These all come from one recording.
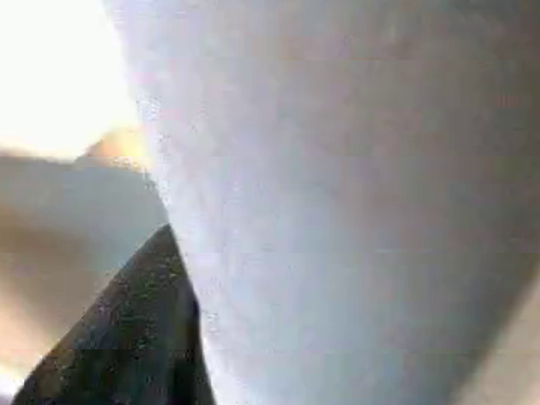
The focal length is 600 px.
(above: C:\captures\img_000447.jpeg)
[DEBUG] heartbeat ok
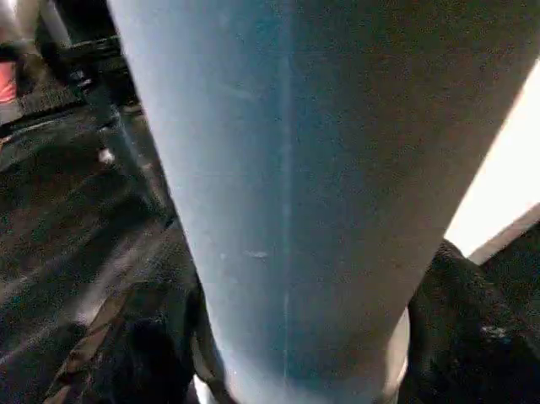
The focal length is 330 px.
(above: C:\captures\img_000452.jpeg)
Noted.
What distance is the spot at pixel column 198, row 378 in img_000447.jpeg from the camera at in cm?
8.1 centimetres.
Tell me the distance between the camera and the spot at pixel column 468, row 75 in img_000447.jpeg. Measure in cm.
4.1 centimetres.
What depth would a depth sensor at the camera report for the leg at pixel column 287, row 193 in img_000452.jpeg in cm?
4.5 centimetres.
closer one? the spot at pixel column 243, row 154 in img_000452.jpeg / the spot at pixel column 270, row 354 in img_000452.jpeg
The spot at pixel column 243, row 154 in img_000452.jpeg.
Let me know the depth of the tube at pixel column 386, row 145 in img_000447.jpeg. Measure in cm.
4.4 centimetres.
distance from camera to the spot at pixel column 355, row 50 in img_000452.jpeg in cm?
3.5 centimetres.
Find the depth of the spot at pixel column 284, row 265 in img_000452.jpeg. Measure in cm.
5.3 centimetres.
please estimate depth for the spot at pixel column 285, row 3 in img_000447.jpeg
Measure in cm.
4.0 centimetres.
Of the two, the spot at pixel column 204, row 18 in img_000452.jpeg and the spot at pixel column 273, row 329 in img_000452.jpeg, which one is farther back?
The spot at pixel column 273, row 329 in img_000452.jpeg.
